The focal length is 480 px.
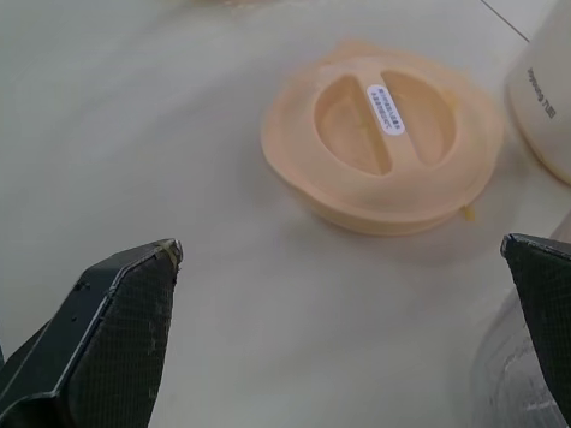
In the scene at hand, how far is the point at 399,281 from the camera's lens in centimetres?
24.3

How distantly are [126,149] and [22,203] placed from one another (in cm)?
6.4

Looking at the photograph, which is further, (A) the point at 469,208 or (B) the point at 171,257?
(A) the point at 469,208

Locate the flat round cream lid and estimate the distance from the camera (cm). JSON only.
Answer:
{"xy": [380, 150], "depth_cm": 26.4}

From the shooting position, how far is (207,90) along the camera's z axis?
31.3cm

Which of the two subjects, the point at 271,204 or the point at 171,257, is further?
the point at 271,204

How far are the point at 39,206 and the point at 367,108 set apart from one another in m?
0.192

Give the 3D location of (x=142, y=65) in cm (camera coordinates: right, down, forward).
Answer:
(-9.6, -10.0, 32.6)

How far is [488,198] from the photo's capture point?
0.886 feet

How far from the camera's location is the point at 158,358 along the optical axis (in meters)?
0.088

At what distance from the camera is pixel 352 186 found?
255 millimetres

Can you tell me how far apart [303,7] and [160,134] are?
0.155 metres

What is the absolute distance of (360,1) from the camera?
0.366 m

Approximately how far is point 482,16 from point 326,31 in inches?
4.88

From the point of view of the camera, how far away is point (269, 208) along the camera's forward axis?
0.265m

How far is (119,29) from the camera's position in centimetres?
34.5

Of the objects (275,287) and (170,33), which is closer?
(275,287)

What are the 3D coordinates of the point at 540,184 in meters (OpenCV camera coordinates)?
(0.152, -0.018, 0.276)
